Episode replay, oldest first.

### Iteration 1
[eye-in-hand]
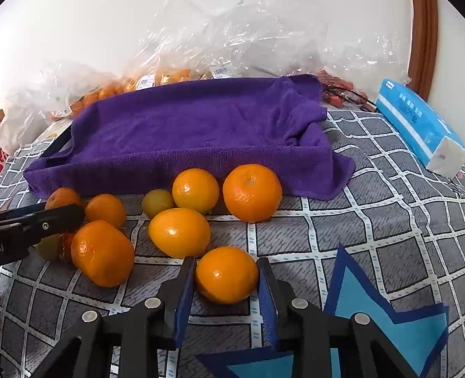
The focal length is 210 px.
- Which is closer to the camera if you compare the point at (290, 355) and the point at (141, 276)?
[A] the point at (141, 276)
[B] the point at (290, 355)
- B
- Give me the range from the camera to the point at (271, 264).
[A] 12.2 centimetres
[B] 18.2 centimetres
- A
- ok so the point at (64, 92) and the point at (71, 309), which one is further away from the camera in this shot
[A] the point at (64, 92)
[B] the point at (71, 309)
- A

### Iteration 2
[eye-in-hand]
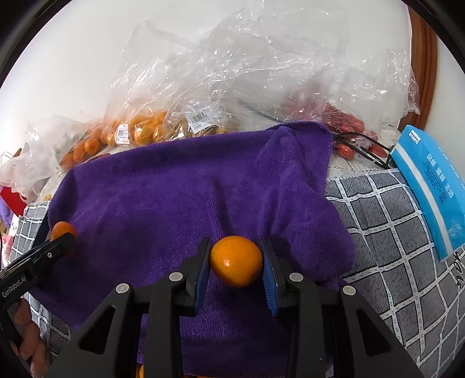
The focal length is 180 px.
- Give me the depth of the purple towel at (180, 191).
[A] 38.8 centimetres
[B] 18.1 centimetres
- B
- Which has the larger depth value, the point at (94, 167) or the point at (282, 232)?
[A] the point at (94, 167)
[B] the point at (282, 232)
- A

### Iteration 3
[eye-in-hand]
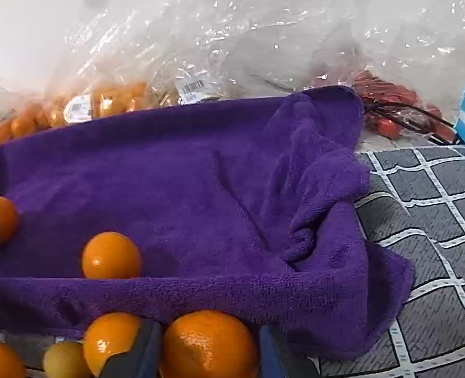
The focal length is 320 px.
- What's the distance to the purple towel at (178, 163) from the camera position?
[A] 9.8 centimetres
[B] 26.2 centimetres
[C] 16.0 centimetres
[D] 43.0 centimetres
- B
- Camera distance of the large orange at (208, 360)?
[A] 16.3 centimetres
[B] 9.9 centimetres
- B
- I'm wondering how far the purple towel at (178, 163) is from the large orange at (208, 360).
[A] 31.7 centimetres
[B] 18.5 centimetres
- B
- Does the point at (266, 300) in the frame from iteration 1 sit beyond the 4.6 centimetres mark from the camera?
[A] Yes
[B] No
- A
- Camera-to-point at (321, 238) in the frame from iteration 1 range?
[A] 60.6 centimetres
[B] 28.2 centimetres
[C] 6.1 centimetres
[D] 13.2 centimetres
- D

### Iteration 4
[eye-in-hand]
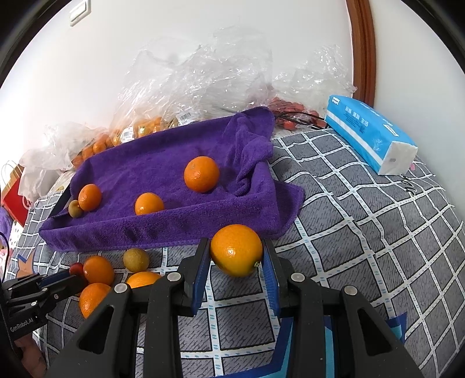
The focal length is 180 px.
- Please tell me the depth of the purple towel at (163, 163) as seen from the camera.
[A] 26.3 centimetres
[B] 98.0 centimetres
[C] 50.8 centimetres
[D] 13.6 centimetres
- A
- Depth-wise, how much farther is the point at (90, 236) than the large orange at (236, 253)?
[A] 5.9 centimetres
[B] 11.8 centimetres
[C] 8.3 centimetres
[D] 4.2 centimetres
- D
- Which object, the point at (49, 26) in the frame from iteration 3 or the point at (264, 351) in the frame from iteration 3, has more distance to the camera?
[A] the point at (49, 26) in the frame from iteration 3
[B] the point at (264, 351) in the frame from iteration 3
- A

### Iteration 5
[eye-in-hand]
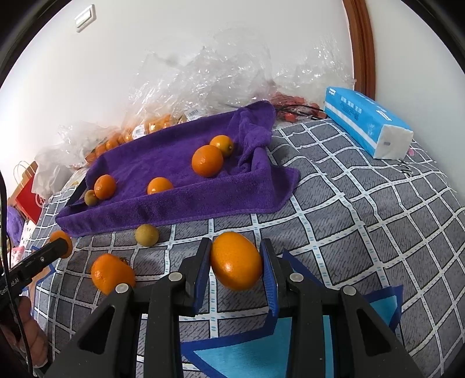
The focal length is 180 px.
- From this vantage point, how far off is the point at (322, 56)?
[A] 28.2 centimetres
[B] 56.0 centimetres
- A
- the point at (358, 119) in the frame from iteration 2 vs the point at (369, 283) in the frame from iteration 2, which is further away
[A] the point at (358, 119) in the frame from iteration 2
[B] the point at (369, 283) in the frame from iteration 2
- A
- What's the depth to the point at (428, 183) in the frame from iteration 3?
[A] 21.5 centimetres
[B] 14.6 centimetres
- A
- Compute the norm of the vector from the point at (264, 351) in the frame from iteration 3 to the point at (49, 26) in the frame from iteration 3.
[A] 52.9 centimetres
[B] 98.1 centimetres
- A
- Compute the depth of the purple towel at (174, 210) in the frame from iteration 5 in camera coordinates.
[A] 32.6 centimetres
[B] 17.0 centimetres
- B
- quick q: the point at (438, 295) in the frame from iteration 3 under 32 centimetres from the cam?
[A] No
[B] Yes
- B
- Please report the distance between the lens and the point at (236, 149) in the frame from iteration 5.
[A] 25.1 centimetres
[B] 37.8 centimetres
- A
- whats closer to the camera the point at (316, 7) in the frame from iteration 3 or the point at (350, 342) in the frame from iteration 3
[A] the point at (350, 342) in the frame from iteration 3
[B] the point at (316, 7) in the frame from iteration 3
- A
